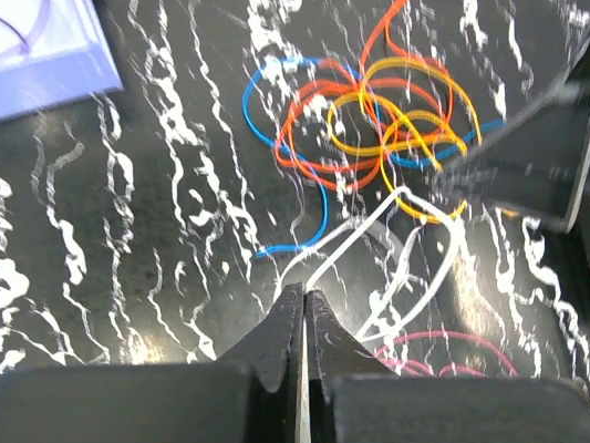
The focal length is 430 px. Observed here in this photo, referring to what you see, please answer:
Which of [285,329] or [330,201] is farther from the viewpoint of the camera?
[330,201]

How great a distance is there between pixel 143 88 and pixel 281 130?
0.13 m

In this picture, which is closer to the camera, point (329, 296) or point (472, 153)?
point (472, 153)

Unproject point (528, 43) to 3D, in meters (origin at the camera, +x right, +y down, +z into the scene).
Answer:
(0.248, -0.189, 0.453)

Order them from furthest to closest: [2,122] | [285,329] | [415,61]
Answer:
[415,61], [2,122], [285,329]

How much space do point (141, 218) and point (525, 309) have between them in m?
0.37

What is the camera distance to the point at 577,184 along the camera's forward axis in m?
0.19

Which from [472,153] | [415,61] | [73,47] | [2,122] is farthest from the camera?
[415,61]

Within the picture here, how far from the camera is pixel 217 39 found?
16.11 inches

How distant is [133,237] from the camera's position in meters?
0.37

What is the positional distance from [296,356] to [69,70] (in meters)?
0.34

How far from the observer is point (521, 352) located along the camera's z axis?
1.304 ft

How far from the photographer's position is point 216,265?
0.38 metres

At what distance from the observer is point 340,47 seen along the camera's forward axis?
0.42m

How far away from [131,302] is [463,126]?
0.35 meters

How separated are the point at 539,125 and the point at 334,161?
0.21 metres

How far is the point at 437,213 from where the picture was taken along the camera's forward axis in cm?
40.9

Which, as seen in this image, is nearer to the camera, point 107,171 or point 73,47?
point 73,47

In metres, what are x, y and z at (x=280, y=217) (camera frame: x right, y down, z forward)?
(-0.013, -0.003, 0.390)

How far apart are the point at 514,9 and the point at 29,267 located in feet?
1.75

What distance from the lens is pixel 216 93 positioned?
1.315 feet

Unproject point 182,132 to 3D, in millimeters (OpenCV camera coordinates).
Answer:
(-100, -79, 391)

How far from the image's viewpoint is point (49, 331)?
35.1 centimetres
